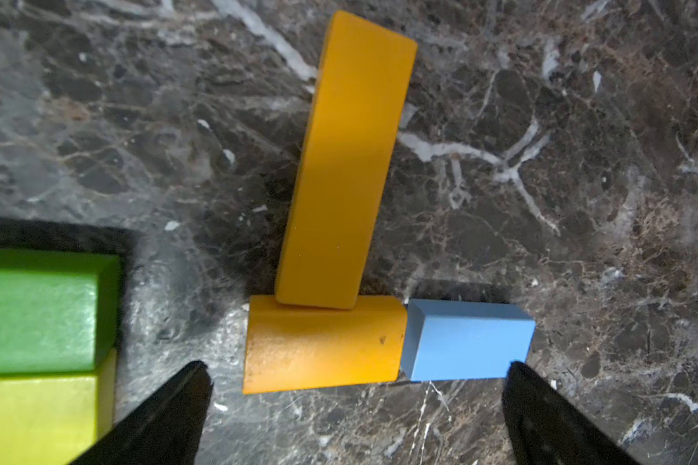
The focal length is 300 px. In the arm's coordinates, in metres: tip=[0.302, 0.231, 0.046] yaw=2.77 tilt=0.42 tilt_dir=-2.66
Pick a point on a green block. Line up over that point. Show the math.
Green block: pixel (20, 308)
Going straight down, the gripper lands at: (342, 338)
Offset right in the image ≈ -0.092 m
Offset up in the image ≈ 0.023 m
Image right, in the arm's axes = (cos(yaw), sin(yaw)) = (cos(2.77), sin(2.77)) = (-0.932, 0.363)
Image up, in the arm's axes = (-sin(yaw), cos(yaw)) = (-0.363, -0.932)
Move = offset right × image right + offset up × image up = -0.092 × (-0.932, 0.363) + 0.023 × (-0.363, -0.932) = (0.077, -0.055) m
New position = tip + move = (0.302, 0.231) + (0.077, -0.055) = (0.379, 0.176) m
Length of the move = √(0.077² + (-0.055)²) = 0.095 m
Lined up before moving (within 0.02 m)? 0.095 ≥ 0.02, so no
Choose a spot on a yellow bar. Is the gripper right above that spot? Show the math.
Yellow bar: pixel (368, 56)
Going straight down, the gripper lands at: (342, 338)
Offset right in the image ≈ 0.008 m
Offset up in the image ≈ 0.091 m
Image right, in the arm's axes = (cos(yaw), sin(yaw)) = (cos(2.77), sin(2.77)) = (-0.932, 0.363)
Image up, in the arm's axes = (-sin(yaw), cos(yaw)) = (-0.363, -0.932)
Move = offset right × image right + offset up × image up = 0.008 × (-0.932, 0.363) + 0.091 × (-0.363, -0.932) = (-0.040, -0.082) m
New position = tip + move = (0.302, 0.231) + (-0.040, -0.082) = (0.262, 0.149) m
Length of the move = √((-0.040)² + (-0.082)²) = 0.091 m
Lined up (within 0.02 m)? 0.091 ≥ 0.02, so no
